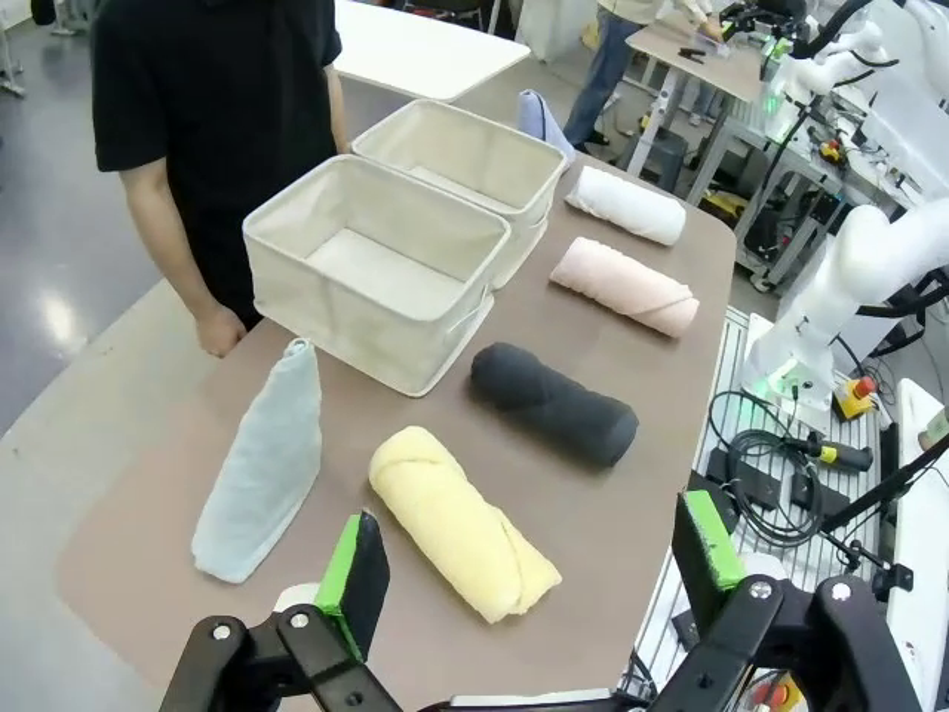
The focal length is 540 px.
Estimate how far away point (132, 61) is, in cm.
49.0
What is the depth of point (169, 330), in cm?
167.5
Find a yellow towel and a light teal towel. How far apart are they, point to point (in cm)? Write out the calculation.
Yellow towel: at (466, 534), depth ≈ 49.8 cm
Light teal towel: at (272, 466), depth ≈ 45.3 cm
Offset in the image plane ≈ 18.8 cm
Depth offset = 49.8 − 45.3 = 4.5 cm
Straight-line distance = √(offset in the image plane² + depth offset²) = √(18.8² + 4.5²) = 19.3 cm
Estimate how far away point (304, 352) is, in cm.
42.1
